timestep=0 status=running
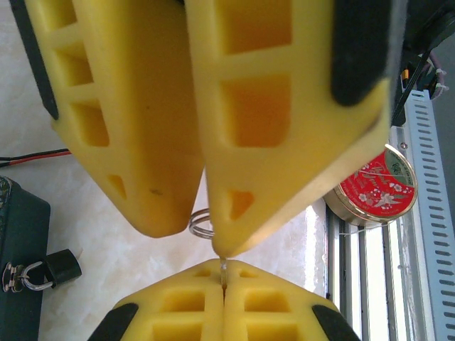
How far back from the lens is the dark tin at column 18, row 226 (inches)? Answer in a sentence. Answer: Relative to the camera, the dark tin at column 18, row 226 sits at a depth of 9.6 inches.
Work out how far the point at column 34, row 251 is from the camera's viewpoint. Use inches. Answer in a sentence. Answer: Seen from the camera, the point at column 34, row 251 lies at a depth of 10.6 inches.
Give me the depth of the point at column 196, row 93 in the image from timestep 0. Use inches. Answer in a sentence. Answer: The photo places the point at column 196, row 93 in the image from timestep 0 at a depth of 1.8 inches.
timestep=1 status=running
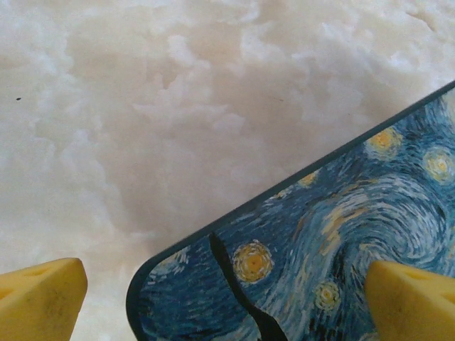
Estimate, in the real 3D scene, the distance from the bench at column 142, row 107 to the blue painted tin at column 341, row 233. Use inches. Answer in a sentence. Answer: Between the bench at column 142, row 107 and the blue painted tin at column 341, row 233, the distance is 5.3 inches.
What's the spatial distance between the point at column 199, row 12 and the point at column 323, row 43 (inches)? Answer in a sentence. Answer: Between the point at column 199, row 12 and the point at column 323, row 43, the distance is 3.7 inches.
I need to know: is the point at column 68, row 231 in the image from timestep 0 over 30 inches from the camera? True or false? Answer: False
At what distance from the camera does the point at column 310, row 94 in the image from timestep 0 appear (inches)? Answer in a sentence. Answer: The point at column 310, row 94 in the image from timestep 0 is at a depth of 1.4 inches.
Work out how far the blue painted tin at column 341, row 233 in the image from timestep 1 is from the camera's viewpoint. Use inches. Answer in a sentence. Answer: The blue painted tin at column 341, row 233 in the image from timestep 1 appears at a camera distance of 3.8 inches.
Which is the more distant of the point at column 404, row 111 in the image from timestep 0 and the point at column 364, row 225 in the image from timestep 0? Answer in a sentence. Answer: Of the point at column 404, row 111 in the image from timestep 0 and the point at column 364, row 225 in the image from timestep 0, the more remote from the camera is the point at column 404, row 111 in the image from timestep 0.
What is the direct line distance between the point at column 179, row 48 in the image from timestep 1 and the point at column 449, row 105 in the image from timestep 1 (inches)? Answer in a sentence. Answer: In the real scene, the point at column 179, row 48 in the image from timestep 1 and the point at column 449, row 105 in the image from timestep 1 are separated by 6.0 inches, point to point.
